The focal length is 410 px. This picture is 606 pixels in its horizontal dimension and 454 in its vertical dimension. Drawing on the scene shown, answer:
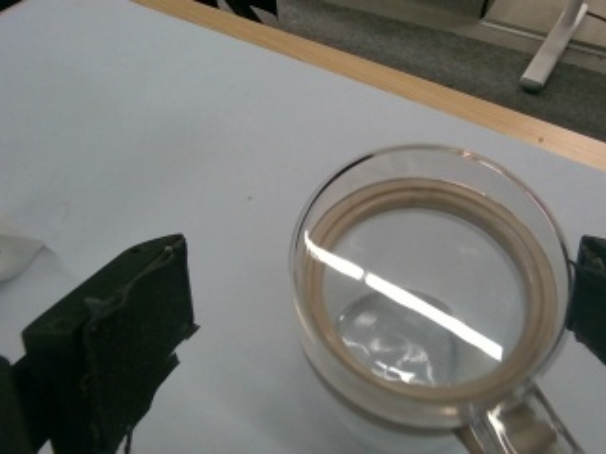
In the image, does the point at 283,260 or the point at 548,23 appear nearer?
the point at 283,260

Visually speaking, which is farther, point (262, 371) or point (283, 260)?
point (283, 260)

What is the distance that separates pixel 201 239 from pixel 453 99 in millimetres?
219

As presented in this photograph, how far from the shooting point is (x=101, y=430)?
6.7 cm

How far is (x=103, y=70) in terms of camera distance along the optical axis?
35.5cm

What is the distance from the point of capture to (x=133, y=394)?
7.4cm

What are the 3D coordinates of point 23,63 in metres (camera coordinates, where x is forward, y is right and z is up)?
(0.370, -0.235, 0.139)

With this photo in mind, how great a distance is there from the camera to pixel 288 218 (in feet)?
0.826

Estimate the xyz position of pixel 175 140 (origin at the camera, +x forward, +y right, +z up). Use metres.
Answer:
(0.300, -0.089, 0.061)

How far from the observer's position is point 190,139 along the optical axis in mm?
299

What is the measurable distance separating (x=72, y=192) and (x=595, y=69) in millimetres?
1544

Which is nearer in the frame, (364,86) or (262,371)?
(262,371)

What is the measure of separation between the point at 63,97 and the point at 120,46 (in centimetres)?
7.1

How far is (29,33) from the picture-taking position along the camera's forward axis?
39.5 centimetres

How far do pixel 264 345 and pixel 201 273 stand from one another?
5.7 cm

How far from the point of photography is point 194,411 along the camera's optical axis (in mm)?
199

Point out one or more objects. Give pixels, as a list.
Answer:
- glass mug (432, 288)

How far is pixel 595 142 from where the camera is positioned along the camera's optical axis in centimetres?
27.3
